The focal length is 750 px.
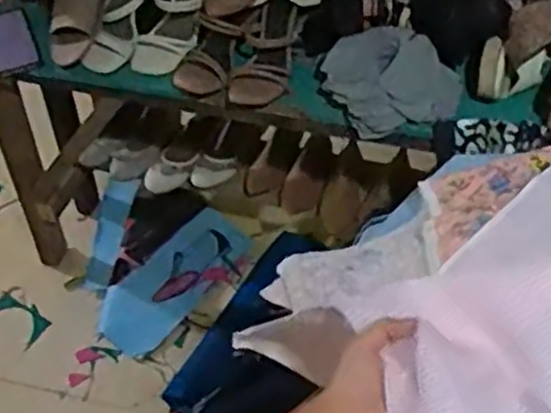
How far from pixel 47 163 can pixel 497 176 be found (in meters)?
0.930

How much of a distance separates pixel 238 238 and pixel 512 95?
0.840 meters

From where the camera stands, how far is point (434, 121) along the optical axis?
1.128 m

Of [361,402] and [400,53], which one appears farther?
[400,53]

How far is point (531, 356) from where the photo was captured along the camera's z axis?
1.983 ft

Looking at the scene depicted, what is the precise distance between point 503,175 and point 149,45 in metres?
0.664

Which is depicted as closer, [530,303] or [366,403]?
[366,403]

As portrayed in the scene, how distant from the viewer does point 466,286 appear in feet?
2.203

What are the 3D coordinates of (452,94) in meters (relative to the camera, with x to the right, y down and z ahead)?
(0.272, -0.171, 1.144)

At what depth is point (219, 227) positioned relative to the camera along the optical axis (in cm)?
182.2

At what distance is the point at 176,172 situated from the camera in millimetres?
1561

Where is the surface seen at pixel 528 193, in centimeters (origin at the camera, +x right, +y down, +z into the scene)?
(24.9, -1.3, 73.2)

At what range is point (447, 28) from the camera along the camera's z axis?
118.5cm

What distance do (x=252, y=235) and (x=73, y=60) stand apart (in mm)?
705

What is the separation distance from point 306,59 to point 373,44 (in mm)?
129

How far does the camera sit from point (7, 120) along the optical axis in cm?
143.5

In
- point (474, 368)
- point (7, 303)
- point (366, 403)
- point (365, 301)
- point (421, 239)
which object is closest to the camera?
point (366, 403)

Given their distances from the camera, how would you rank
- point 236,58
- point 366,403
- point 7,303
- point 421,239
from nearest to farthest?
point 366,403
point 421,239
point 236,58
point 7,303

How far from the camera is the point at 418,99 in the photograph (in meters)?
1.128

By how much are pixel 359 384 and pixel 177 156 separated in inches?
43.80

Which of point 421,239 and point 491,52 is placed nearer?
point 421,239

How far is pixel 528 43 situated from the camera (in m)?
1.082

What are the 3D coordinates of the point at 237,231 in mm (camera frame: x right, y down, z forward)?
(-92, 60, 1824)
